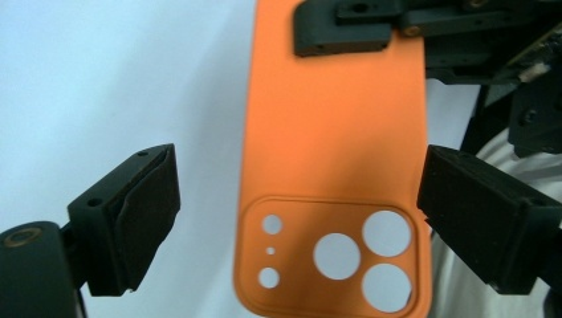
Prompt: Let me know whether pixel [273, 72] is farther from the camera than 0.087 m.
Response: Yes

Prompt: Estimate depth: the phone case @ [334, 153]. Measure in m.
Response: 0.113

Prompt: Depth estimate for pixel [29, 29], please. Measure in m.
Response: 0.199

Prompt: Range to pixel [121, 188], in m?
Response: 0.061

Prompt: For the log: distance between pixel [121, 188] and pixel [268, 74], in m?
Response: 0.081

